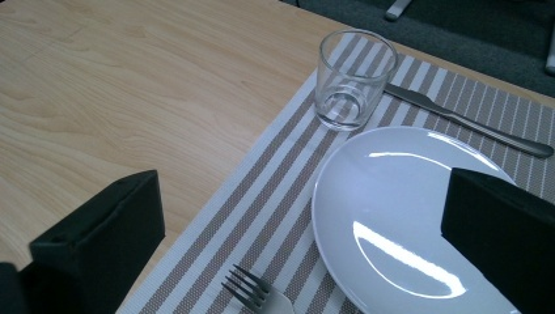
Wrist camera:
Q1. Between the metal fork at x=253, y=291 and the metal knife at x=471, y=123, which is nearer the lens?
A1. Pretty sure it's the metal fork.

